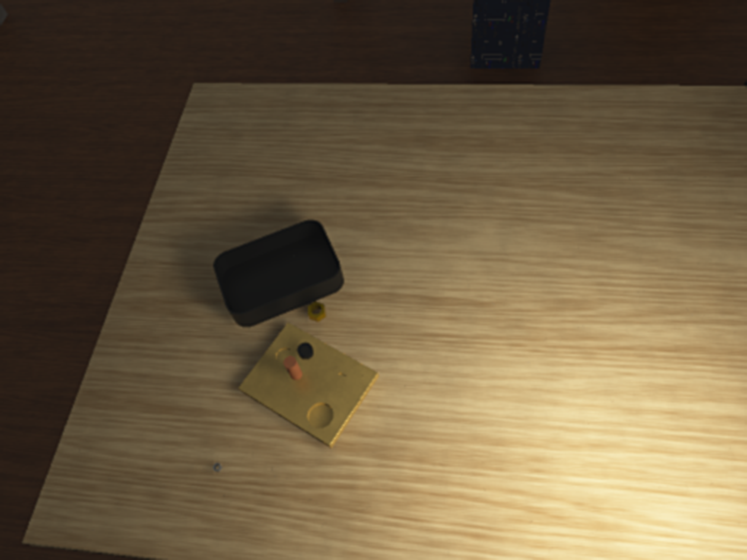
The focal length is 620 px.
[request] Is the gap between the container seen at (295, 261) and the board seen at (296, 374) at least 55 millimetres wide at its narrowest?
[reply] No.
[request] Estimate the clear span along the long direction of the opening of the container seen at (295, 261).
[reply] ~221 millimetres.
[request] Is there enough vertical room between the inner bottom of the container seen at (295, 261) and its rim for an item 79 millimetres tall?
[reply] No.
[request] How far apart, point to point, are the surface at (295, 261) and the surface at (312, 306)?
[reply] ~120 millimetres.
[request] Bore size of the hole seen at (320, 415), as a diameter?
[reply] ~45 millimetres.
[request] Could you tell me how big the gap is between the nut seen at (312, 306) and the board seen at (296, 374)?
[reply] ~31 millimetres.
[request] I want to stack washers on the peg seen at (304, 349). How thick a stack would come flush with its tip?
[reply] ~14 millimetres.
